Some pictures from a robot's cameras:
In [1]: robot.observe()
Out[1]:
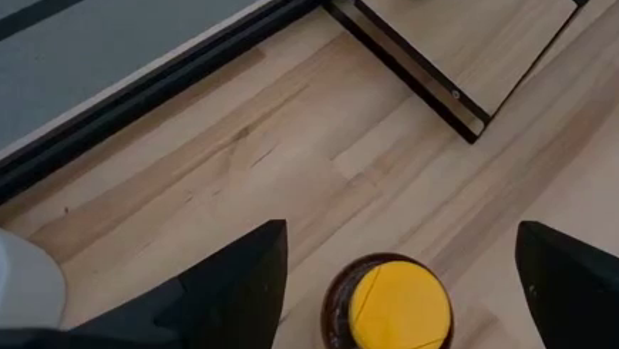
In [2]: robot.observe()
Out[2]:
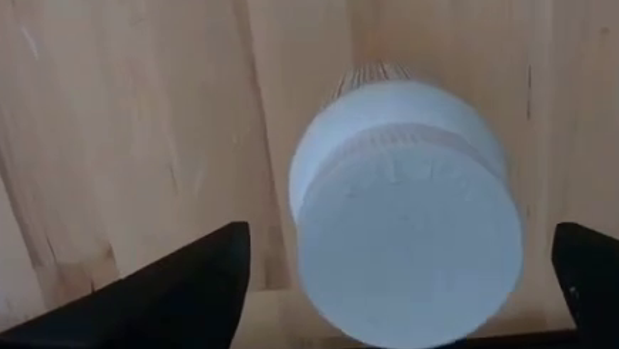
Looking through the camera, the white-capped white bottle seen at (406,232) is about 9.7 cm away.
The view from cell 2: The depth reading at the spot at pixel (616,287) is 7.7 cm.
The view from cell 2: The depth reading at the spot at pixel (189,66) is 22.6 cm.
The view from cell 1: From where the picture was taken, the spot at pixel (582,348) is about 7.6 cm away.
